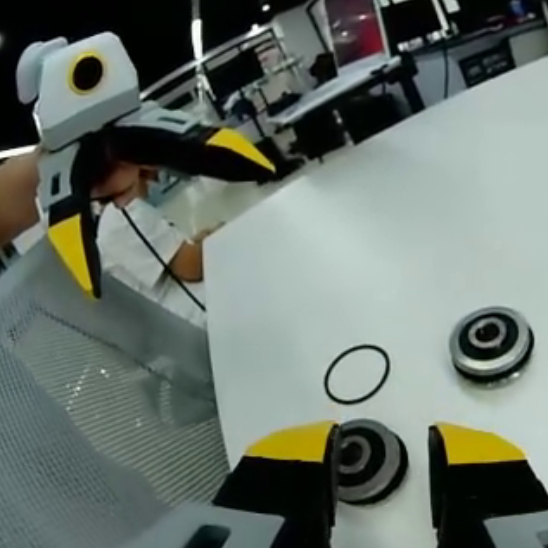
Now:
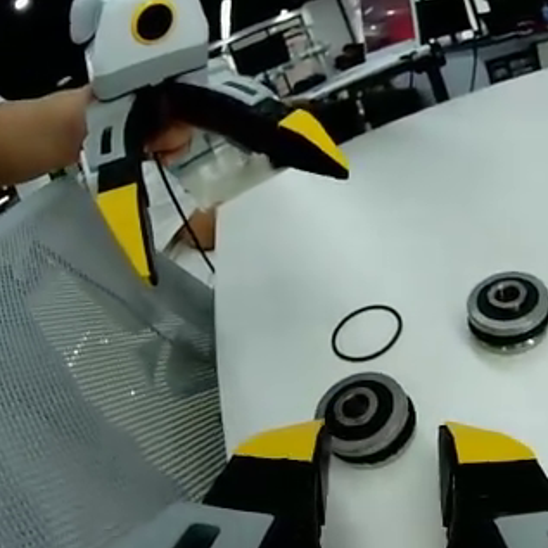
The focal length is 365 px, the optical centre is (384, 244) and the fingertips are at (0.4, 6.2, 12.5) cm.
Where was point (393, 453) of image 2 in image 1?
[389, 494]
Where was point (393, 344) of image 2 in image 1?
[382, 385]
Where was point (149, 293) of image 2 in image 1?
[139, 334]
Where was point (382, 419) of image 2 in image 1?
[376, 464]
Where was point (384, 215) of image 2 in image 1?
[366, 238]
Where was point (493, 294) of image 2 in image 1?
[474, 333]
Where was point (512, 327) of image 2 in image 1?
[495, 366]
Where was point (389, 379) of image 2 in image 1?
[381, 425]
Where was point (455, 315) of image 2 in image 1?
[441, 351]
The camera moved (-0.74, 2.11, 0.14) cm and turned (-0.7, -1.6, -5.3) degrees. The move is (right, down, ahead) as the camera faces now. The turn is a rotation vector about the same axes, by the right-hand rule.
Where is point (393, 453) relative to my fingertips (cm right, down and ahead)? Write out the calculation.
Same point in image 1: (389, 494)
Lens distortion: too large to triangulate
Depth by eye: about 13.0 cm
Right of the camera: about 0.4 cm
Down from the camera: about 8.4 cm
From the fingertips = (right, down, depth) - fingertips = (0.4, 8.4, 13.0) - (0.4, 6.2, 12.5) = (0.0, 2.2, 0.5) cm
Between the fingers? no
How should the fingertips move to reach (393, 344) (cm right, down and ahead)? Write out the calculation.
Same point in image 1: (382, 385)
Lens distortion: too large to triangulate
Depth by eye: about 19.4 cm
Right of the camera: about 0.5 cm
Down from the camera: about 5.5 cm
From the fingertips = (right, down, depth) - fingertips = (0.5, 5.5, 19.4) - (0.4, 6.2, 12.5) = (0.1, -0.7, 6.9) cm
Between the fingers? no
